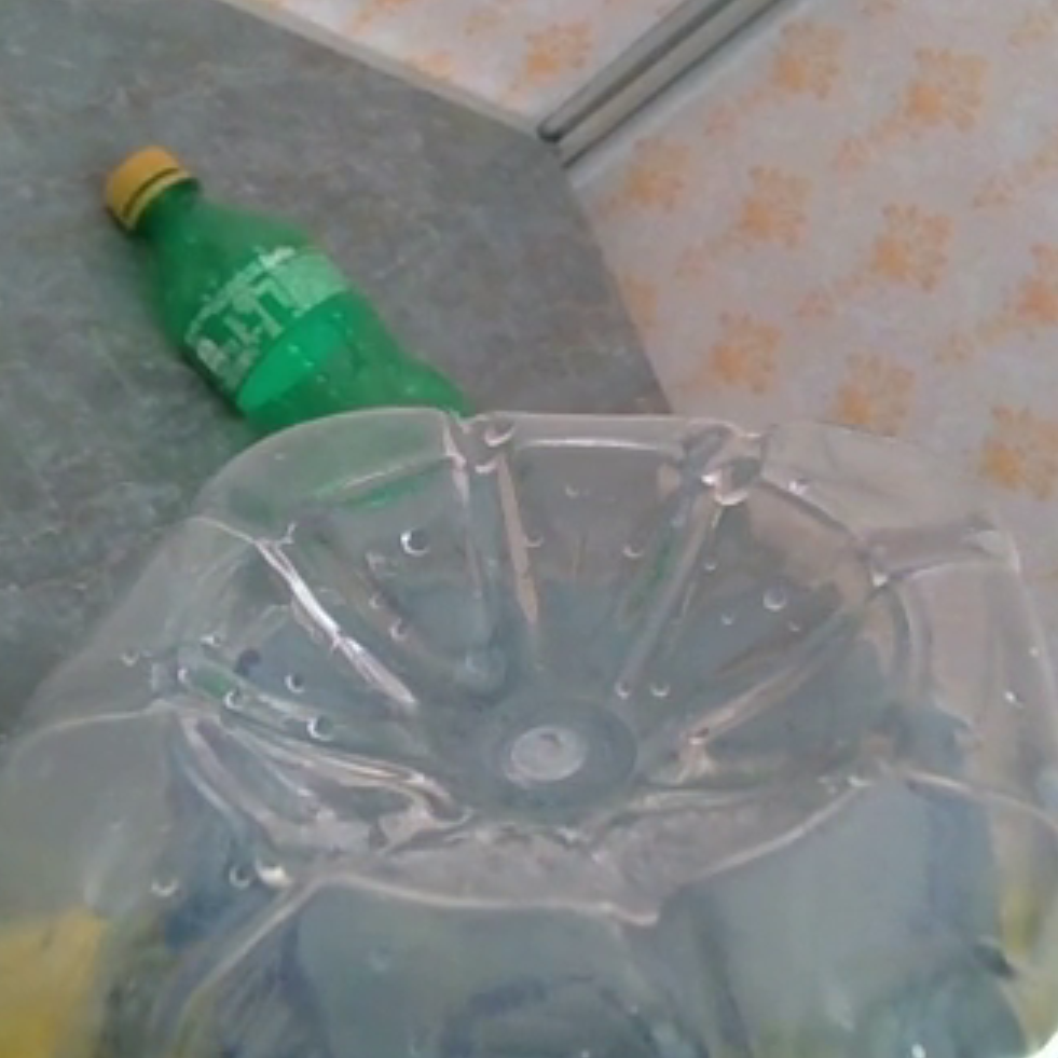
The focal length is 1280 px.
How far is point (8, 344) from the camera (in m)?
0.41
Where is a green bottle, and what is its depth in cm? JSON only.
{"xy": [270, 318], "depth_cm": 43.9}
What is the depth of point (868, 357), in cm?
77.4
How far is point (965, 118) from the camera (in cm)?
74.4
